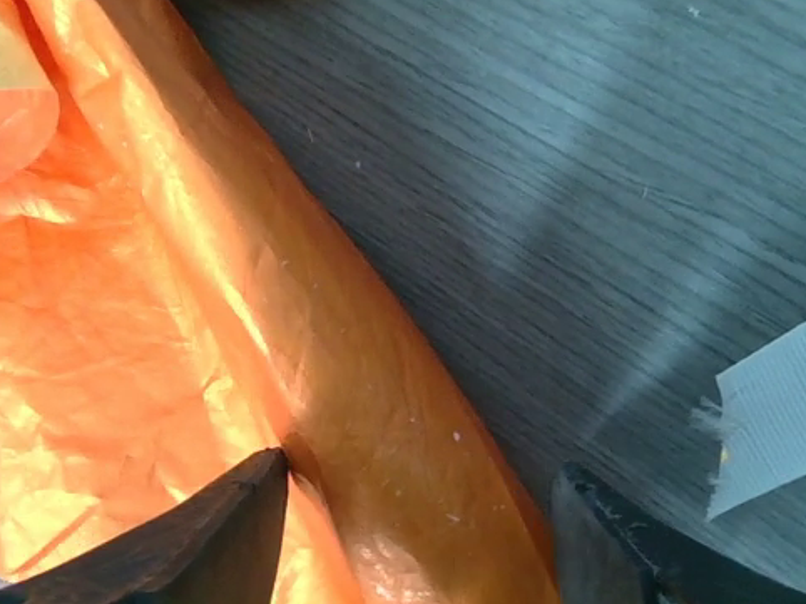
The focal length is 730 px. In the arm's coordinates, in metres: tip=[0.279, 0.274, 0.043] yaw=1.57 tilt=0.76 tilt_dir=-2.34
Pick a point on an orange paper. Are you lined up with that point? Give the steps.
Orange paper: at (127, 320)
Going straight down, the gripper lands at: (415, 467)
Offset right in the image ≈ -0.073 m
Offset up in the image ≈ 0.022 m
Image right, in the arm's axes = (cos(yaw), sin(yaw)) = (cos(1.57), sin(1.57)) = (0.001, 1.000)
Image up, in the arm's axes = (-sin(yaw), cos(yaw)) = (-1.000, 0.001)
Move = offset right · image right + offset up · image up = -0.073 · (0.001, 1.000) + 0.022 · (-1.000, 0.001) = (-0.022, -0.073) m
Goal = tip + move = (0.279, 0.274) + (-0.022, -0.073) = (0.257, 0.201) m
Distance to move = √((-0.022)² + (-0.073)²) = 0.076 m
Lined up (within 0.02 m)? 0.076 ≥ 0.02, so no
